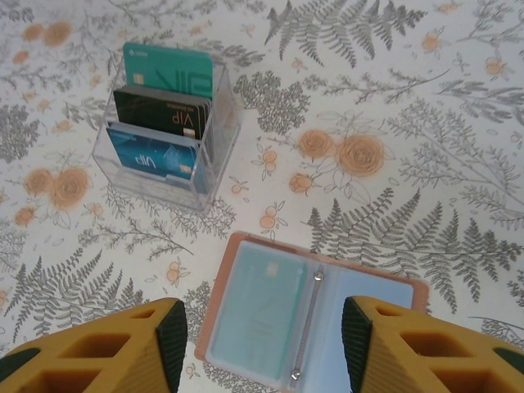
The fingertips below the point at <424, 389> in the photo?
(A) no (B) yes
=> A
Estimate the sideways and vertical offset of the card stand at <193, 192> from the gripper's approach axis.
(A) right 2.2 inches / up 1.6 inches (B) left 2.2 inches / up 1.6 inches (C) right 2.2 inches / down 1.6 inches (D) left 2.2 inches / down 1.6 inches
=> D
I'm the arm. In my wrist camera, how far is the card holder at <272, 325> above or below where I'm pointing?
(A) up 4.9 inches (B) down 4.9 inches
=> B
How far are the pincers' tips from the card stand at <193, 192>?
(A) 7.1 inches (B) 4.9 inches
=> A
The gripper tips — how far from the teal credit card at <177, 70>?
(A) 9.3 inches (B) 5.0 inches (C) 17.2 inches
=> A
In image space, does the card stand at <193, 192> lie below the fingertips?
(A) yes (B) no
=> B
